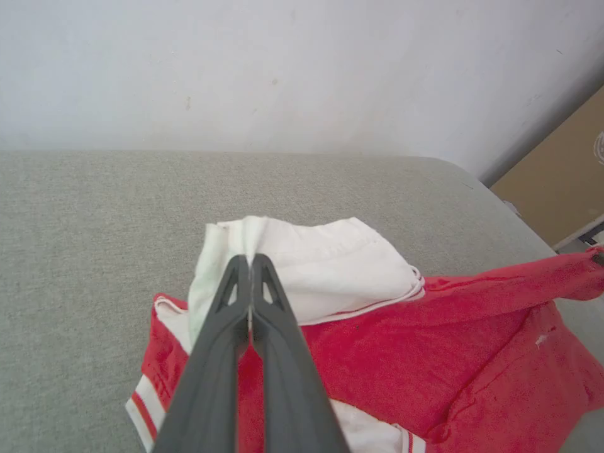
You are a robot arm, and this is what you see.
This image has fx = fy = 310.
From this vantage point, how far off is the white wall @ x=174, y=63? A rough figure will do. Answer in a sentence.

The white wall @ x=174, y=63 sits 38 centimeters from the camera.

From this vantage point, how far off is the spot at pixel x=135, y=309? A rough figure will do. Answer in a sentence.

The spot at pixel x=135, y=309 sits 19 centimeters from the camera.

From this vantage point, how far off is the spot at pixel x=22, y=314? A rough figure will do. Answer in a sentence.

The spot at pixel x=22, y=314 sits 16 centimeters from the camera.

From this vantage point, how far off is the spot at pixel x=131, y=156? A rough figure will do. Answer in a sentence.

The spot at pixel x=131, y=156 sits 31 centimeters from the camera.

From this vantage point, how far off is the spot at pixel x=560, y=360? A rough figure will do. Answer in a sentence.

The spot at pixel x=560, y=360 sits 33 centimeters from the camera.

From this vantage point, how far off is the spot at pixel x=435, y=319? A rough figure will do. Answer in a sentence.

The spot at pixel x=435, y=319 sits 28 centimeters from the camera.

